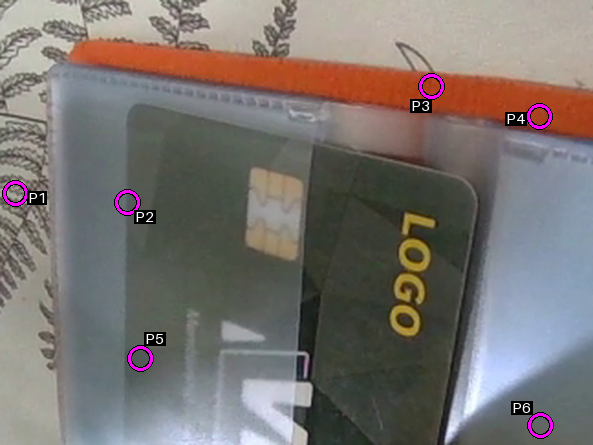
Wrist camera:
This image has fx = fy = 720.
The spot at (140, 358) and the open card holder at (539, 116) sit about 78 mm from each other.
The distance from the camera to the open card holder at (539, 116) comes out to 79 mm.
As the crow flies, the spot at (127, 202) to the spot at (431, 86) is 56 mm.
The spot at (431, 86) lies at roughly 87 mm from the camera.
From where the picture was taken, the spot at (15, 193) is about 143 mm away.
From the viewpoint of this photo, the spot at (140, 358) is 124 mm away.
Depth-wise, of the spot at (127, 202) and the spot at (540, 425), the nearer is the spot at (540, 425).
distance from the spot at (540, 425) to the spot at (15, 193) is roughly 107 mm
